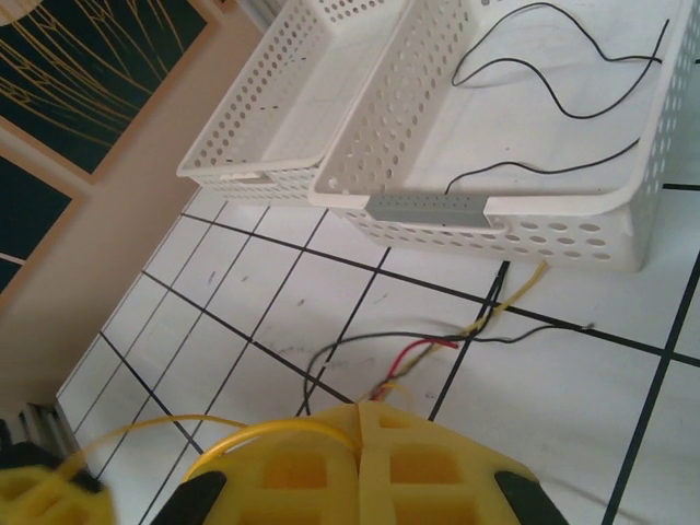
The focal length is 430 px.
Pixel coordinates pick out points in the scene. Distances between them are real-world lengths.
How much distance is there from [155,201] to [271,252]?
0.339 meters

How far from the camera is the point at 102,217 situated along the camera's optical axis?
64.0 cm

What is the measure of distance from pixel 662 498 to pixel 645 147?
0.152m

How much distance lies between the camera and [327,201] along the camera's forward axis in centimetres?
29.5

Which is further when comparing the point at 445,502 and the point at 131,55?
the point at 131,55

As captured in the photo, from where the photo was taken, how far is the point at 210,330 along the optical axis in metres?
0.447

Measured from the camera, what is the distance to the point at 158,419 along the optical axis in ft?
1.338

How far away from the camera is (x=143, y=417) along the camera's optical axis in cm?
43.9

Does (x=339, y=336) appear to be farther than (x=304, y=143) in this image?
No

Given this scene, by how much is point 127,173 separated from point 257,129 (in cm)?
23.8

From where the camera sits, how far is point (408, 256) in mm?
340

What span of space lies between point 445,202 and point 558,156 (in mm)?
126

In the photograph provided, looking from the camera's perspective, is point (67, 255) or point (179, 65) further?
point (179, 65)

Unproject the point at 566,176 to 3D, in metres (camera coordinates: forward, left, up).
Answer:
(0.290, -0.146, 0.061)

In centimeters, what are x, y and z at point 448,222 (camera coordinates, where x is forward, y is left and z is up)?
(23.7, -5.4, 2.4)

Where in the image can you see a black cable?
[568,170]

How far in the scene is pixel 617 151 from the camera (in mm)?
277

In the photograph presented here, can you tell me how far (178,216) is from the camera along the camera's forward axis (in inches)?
25.32
